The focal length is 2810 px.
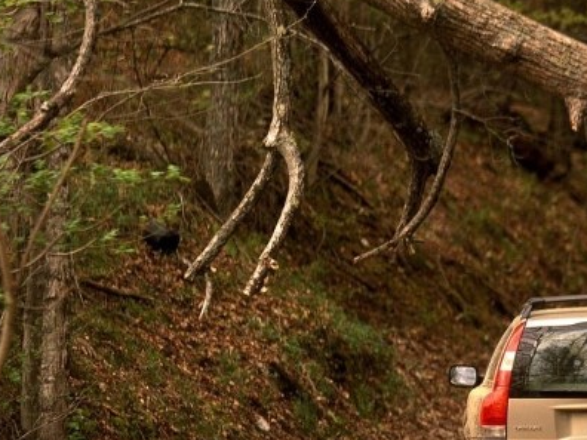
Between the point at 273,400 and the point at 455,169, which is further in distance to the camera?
the point at 455,169

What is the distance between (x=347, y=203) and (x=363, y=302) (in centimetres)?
358

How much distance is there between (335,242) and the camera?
1708 inches

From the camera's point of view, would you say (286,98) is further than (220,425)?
No

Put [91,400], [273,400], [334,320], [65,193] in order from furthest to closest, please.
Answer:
[334,320] > [273,400] > [91,400] > [65,193]

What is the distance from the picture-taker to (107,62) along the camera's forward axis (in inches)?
1136

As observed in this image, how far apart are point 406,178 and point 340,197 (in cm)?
446

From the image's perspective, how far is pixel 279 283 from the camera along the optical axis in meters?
38.2

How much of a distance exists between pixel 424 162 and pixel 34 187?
8869 mm

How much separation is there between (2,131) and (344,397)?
57.7ft

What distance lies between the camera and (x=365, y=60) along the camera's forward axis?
88.7 ft

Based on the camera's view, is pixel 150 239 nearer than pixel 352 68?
No

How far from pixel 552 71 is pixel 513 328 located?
3616 mm

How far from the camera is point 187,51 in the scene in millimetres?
34014

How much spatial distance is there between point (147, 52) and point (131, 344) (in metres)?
3.06

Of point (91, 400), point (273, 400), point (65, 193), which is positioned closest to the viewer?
point (65, 193)

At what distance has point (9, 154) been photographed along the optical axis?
755 inches

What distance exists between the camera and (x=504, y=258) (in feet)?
174

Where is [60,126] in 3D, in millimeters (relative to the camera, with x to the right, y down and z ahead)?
(-1447, -579, 17525)

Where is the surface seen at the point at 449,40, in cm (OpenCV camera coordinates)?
(136, -156, 2444)

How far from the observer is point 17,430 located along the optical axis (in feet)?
77.9

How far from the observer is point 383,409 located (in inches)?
1431

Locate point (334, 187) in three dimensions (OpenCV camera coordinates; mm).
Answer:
(658, -527, 45427)
